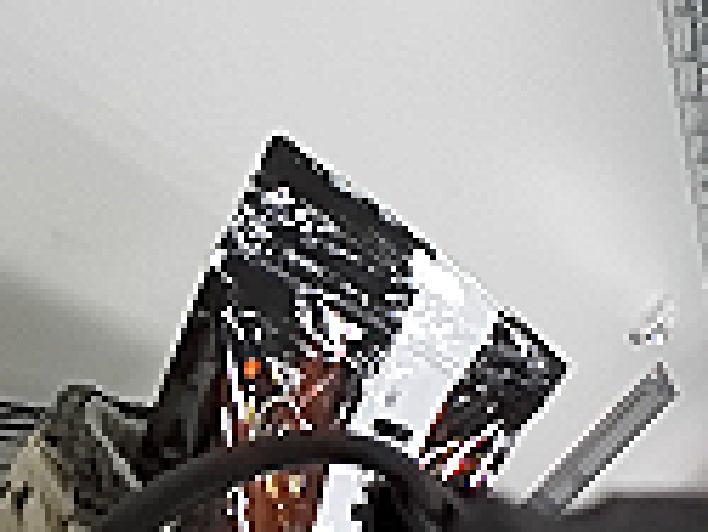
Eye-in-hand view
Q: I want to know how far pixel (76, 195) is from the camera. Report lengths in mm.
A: 431 mm.
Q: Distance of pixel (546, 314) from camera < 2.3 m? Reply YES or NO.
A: YES.
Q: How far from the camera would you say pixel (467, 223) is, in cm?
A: 76.1 cm.
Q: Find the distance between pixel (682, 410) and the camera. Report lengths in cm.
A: 215.7 cm.
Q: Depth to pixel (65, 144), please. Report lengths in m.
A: 0.406 m.
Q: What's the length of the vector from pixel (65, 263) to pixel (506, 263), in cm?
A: 66.6 cm.
